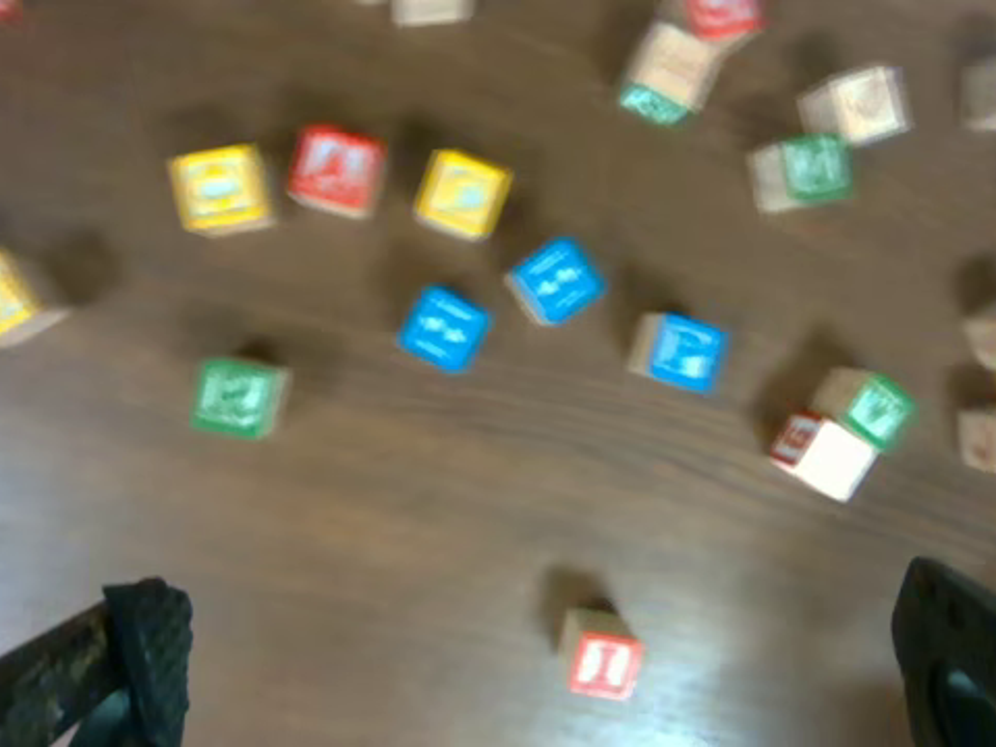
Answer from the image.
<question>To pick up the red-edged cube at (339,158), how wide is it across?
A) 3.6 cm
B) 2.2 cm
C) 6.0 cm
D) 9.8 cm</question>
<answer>A</answer>
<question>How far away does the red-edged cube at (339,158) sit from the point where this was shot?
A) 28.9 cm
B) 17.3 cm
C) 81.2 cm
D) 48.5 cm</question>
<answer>A</answer>
